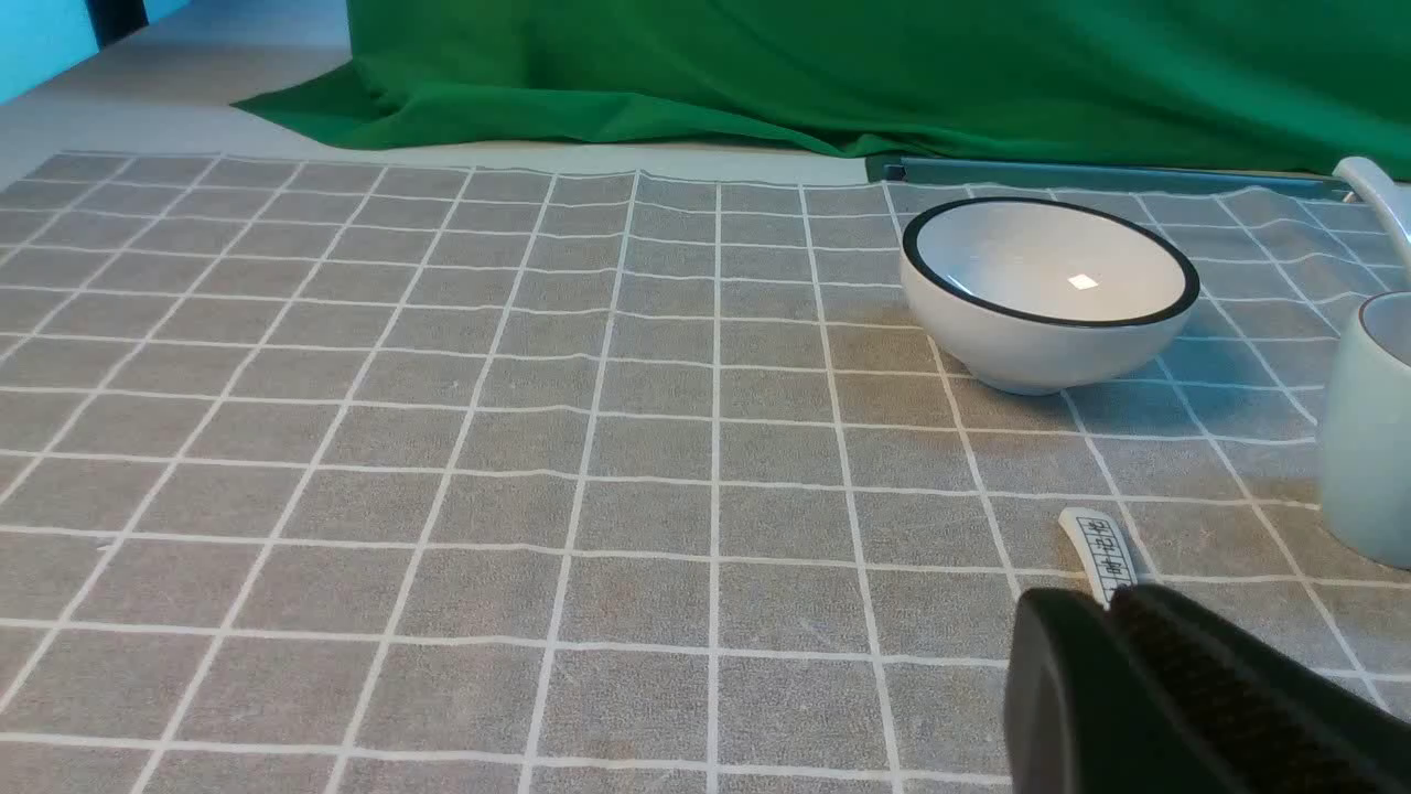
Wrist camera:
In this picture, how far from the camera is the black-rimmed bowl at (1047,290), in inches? 17.3 in
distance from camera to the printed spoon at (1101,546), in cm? 32.9 cm
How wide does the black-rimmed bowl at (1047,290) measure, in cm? 10.6 cm
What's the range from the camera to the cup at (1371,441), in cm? 31.7 cm
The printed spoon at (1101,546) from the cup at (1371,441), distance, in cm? 8.9 cm
